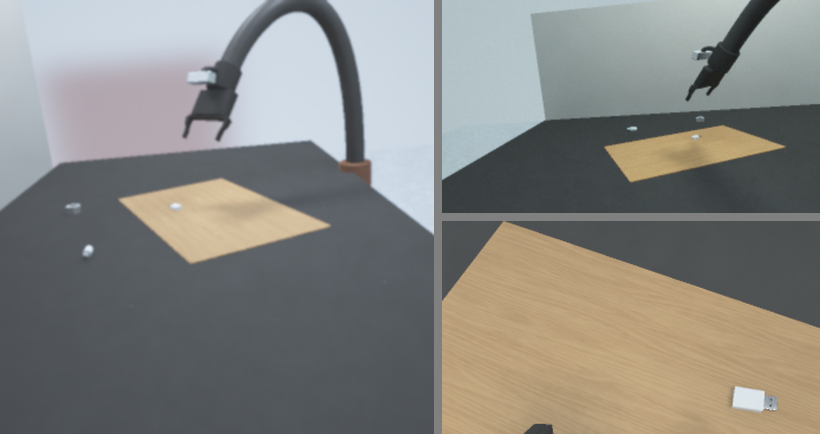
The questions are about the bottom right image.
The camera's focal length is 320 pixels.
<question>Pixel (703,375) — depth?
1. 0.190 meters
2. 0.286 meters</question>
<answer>2</answer>
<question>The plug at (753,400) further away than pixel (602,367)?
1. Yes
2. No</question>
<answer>2</answer>
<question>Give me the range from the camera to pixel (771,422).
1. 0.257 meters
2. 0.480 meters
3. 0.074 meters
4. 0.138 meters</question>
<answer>1</answer>
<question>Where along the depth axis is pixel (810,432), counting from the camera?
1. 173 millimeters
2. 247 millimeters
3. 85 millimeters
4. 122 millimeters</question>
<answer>2</answer>
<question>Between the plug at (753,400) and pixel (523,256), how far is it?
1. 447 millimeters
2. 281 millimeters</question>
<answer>2</answer>
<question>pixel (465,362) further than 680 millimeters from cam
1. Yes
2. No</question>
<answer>2</answer>
